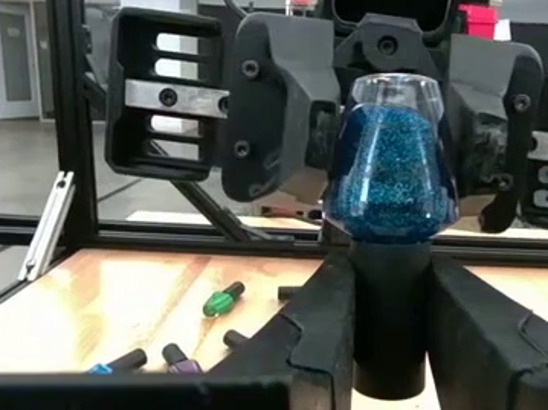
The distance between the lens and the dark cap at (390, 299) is 9.3cm.
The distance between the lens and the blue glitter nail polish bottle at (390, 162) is 9.0cm.
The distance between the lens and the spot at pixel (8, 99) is 570.5cm.
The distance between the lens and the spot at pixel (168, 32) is 17.7cm.
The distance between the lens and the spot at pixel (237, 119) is 15.6cm.
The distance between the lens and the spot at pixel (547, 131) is 16.1cm.
